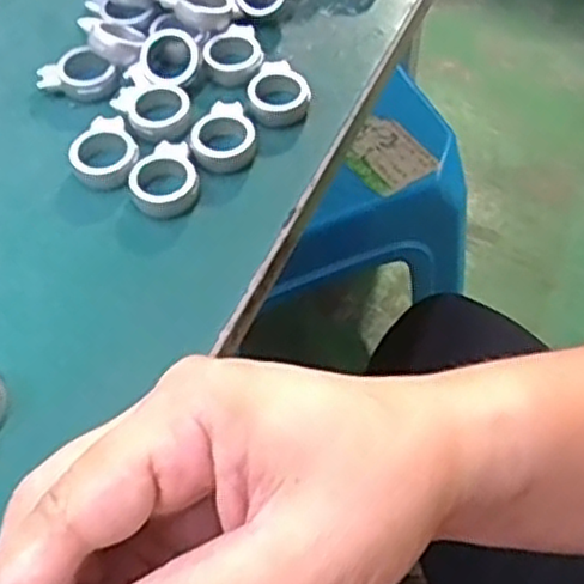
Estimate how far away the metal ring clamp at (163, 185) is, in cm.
32.8
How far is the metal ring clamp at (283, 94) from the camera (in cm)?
35.9
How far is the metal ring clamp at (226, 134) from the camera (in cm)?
34.2
